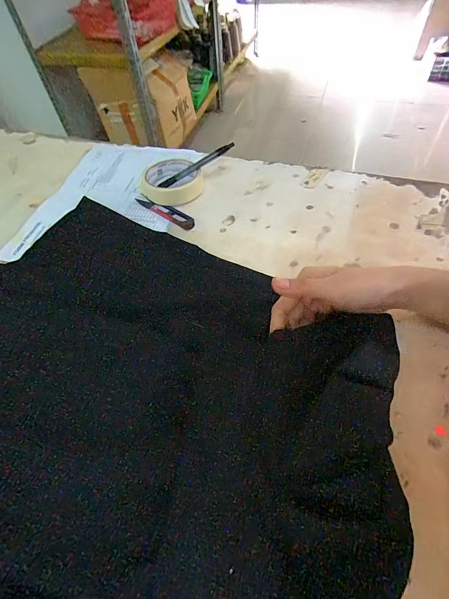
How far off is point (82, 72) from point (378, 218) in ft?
4.84

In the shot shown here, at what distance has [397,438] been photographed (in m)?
0.27

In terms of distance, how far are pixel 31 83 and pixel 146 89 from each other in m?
0.49

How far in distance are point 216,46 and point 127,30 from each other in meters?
1.18

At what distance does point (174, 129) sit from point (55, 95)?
21.23 inches

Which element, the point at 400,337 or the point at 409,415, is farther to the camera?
the point at 400,337

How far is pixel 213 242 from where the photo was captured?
416 millimetres

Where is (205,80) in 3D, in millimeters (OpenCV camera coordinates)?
(-110, -1291, 1828)

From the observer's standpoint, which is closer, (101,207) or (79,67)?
(101,207)

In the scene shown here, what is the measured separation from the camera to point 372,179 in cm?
46.6

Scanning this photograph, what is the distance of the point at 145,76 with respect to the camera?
1320 millimetres

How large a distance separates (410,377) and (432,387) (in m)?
0.02

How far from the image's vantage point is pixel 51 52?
1.26 m

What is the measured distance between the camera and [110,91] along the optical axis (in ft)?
4.49

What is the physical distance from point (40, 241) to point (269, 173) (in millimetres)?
353

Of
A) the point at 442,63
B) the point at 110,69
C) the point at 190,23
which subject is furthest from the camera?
the point at 442,63

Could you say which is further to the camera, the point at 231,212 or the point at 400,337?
the point at 231,212

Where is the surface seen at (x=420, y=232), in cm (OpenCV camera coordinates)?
(25.3, -8.7, 40.0)

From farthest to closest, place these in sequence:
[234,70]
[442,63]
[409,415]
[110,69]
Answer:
[234,70], [442,63], [110,69], [409,415]

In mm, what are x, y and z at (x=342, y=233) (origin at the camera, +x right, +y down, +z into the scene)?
(156, -86, 408)

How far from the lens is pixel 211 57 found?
6.724ft

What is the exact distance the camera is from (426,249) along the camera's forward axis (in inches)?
15.08

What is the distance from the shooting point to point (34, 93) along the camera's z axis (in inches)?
54.08
